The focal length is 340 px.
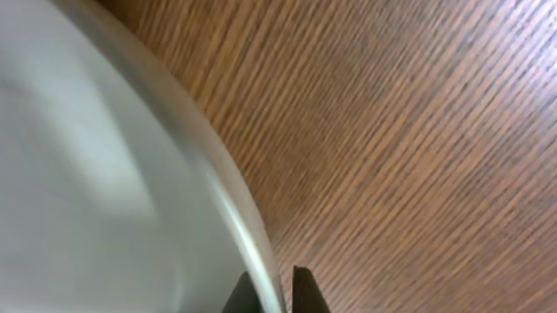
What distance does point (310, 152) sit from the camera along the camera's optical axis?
0.315 ft

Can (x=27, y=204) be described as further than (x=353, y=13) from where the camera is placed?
Yes

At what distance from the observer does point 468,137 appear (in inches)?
3.64

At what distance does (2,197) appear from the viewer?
0.341 ft

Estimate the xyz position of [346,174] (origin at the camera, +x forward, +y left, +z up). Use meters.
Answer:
(0.098, -0.019, -0.005)

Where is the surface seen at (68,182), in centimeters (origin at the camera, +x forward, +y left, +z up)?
(10.0, 6.3, -0.8)

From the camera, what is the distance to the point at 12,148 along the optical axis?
3.80 inches

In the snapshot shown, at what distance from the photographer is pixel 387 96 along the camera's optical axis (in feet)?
0.292

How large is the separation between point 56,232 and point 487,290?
142 mm

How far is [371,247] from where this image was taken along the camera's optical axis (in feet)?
0.354

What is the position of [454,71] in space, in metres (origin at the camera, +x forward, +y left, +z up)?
(0.086, -0.043, 0.021)

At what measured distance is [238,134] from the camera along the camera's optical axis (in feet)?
0.311

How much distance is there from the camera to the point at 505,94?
0.287 ft

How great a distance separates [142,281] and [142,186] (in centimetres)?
3.7

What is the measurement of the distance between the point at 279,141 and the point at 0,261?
106mm

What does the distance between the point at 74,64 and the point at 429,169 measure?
0.323ft

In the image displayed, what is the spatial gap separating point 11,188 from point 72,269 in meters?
0.033

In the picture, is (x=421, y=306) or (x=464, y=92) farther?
(x=421, y=306)

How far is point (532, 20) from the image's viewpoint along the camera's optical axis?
81 mm

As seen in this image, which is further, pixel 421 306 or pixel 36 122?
pixel 421 306
